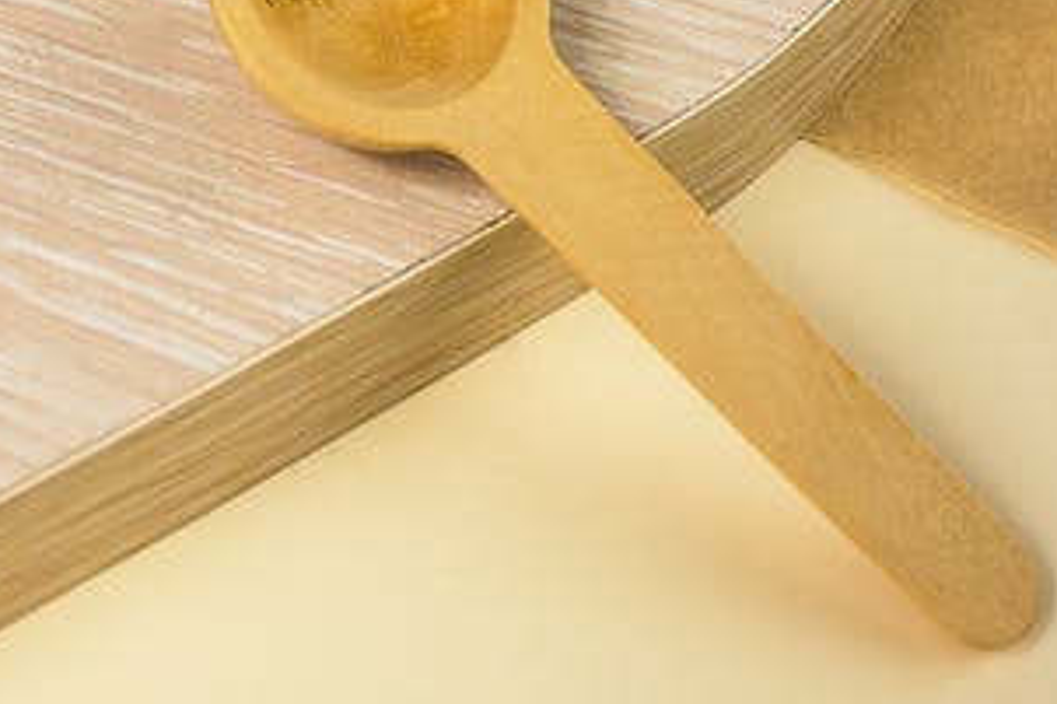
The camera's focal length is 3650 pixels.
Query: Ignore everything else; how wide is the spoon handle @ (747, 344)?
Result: 11 millimetres
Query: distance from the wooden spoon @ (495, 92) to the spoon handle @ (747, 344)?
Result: 31 millimetres
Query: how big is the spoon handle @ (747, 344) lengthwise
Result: 65 millimetres
